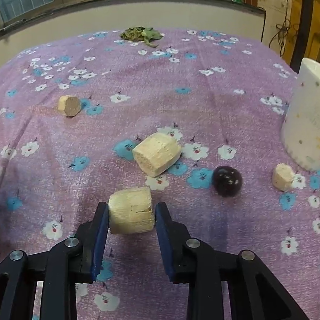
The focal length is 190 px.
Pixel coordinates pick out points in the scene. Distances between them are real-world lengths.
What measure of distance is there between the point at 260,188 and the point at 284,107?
16.9cm

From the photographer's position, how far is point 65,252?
0.065 metres

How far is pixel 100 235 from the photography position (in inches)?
3.36

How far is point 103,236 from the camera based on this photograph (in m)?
0.089

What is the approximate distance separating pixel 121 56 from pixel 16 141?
26.3 centimetres

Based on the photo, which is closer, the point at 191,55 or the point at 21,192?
the point at 21,192

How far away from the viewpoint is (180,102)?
0.232 m

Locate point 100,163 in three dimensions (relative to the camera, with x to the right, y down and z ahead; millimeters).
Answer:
(-57, 3, 172)

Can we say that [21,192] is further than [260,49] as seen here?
No

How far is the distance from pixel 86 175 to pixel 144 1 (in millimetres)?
1177

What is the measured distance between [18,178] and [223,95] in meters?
0.285

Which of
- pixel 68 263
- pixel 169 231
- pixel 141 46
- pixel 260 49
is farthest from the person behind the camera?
pixel 260 49

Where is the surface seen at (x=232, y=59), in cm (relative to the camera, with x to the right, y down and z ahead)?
(16.6, -21.4, 33.9)

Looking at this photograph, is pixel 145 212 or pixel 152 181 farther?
pixel 152 181

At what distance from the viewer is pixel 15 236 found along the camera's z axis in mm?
122

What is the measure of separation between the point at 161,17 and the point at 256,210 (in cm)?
120.1

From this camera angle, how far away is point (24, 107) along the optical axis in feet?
0.787

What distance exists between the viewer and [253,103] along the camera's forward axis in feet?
0.787

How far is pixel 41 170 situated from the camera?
0.545ft

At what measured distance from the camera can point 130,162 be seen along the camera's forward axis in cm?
17.5

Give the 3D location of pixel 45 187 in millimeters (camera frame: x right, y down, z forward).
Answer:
(-110, 28, 154)

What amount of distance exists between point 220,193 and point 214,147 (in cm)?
5.4

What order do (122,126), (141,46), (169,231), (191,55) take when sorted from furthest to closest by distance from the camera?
(141,46)
(191,55)
(122,126)
(169,231)
